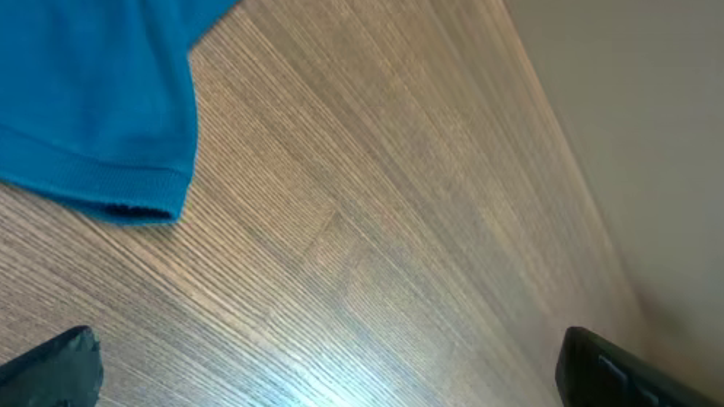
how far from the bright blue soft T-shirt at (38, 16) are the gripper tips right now 6.8 in
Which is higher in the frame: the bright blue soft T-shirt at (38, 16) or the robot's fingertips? the bright blue soft T-shirt at (38, 16)
